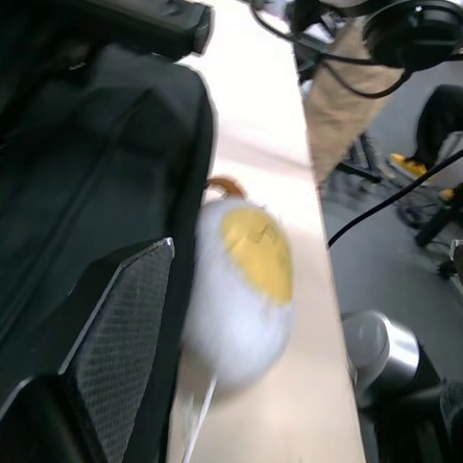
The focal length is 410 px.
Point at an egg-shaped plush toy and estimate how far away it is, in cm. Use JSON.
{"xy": [237, 330], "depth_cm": 16.4}
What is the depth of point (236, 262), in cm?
18.3
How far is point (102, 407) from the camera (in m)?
0.06
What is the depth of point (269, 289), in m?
0.18
